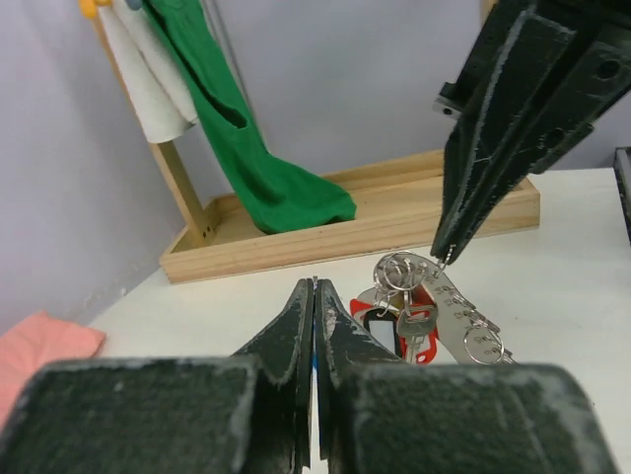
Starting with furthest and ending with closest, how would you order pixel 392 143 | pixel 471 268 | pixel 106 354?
pixel 392 143 → pixel 106 354 → pixel 471 268

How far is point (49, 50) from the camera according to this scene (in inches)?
22.14

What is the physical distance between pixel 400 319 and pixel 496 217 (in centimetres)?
35.1

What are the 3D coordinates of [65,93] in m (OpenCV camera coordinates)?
(-0.391, -0.218, 0.581)

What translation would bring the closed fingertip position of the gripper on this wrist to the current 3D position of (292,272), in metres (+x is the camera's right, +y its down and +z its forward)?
(-0.041, 0.034, 0.424)

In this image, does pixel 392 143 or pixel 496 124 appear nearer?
pixel 496 124

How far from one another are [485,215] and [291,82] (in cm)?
72.8

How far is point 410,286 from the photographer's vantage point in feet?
0.70

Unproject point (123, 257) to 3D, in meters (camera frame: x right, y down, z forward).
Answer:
(-0.347, 0.037, 0.670)

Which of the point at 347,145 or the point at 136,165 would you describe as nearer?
the point at 136,165

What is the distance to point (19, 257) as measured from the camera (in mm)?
535

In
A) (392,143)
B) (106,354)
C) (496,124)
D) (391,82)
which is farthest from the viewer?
(392,143)

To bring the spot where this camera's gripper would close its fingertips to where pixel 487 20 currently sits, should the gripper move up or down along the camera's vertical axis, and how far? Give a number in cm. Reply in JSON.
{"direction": "up", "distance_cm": 11.5}

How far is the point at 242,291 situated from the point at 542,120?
18.39 inches

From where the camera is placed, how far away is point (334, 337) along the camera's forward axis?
88mm

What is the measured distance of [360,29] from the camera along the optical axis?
2.327 feet

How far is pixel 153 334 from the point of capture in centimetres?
52.6

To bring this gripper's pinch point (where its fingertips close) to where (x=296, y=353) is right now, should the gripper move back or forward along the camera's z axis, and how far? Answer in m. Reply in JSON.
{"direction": "back", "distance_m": 0.071}

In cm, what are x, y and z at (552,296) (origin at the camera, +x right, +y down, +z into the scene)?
(24.2, 6.3, 40.0)

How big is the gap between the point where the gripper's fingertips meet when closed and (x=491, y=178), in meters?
0.10

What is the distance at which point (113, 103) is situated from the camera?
0.65m

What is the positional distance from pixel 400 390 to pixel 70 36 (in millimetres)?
752

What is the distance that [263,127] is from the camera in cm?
92.3

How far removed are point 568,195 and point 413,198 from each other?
229 mm

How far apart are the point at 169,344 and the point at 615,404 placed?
47.2 cm

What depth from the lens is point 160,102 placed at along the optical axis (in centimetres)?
50.1

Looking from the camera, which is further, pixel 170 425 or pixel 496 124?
pixel 496 124
